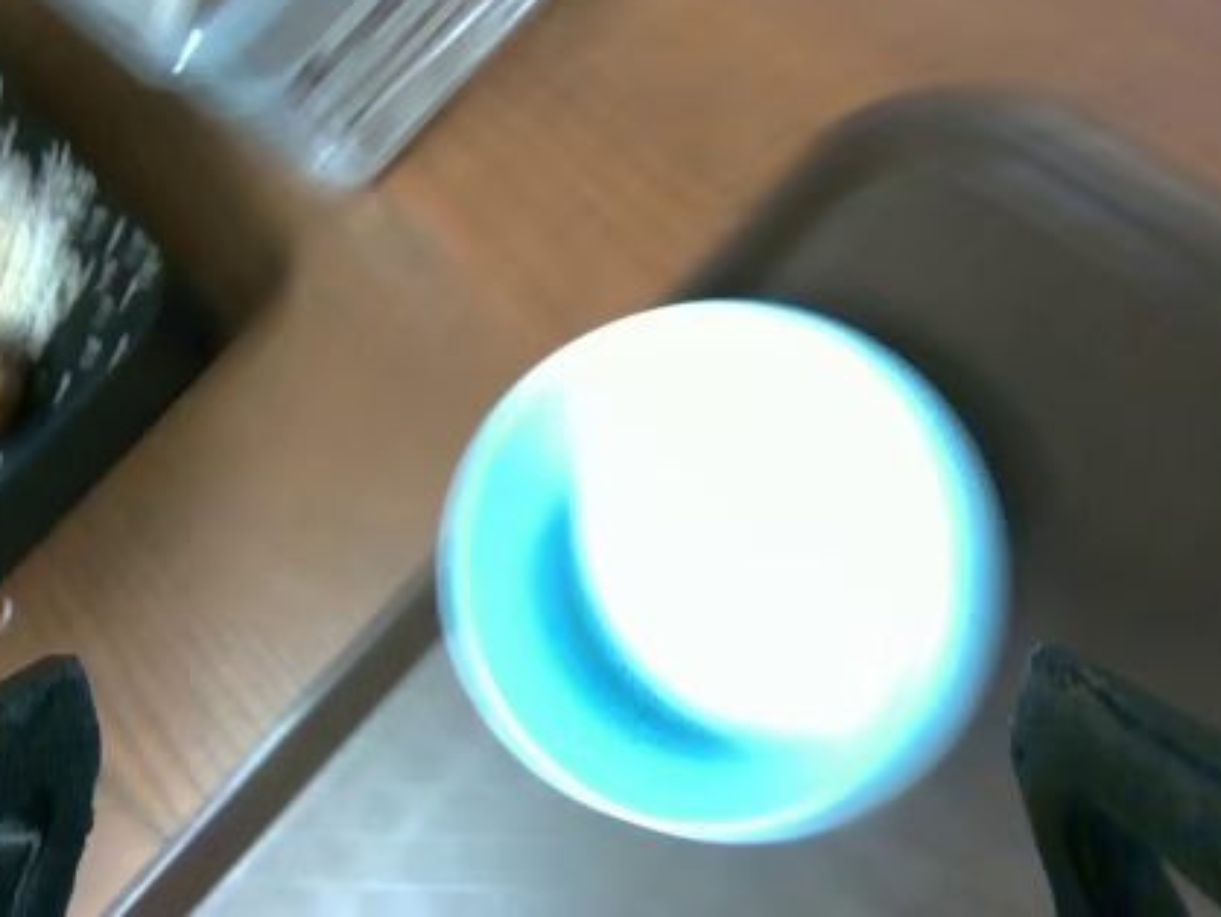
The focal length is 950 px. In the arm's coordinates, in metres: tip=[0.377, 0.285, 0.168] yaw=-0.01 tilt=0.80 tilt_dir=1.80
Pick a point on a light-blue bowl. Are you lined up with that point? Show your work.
Light-blue bowl: at (717, 784)
Spot straight below the gripper: (706, 729)
Error right in the picture ≈ 0.004 m
Error up in the picture ≈ -0.012 m
Picture right, in the arm's axes = (cos(yaw), sin(yaw)) = (cos(-0.01), sin(-0.01)) = (1.000, -0.010)
Picture up, in the arm's axes = (-sin(yaw), cos(yaw)) = (0.010, 1.000)
Move = error right × picture right + error up × picture up = 0.004 × (1.000, -0.010) + (-0.012) × (0.010, 1.000) = (0.004, -0.012) m
Goal = tip + move = (0.377, 0.285) + (0.004, -0.012) = (0.381, 0.273) m
Length of the move = √(0.004² + (-0.012)²) = 0.013 m
Lined up (within 0.02 m)? 0.013 < 0.02, so yes
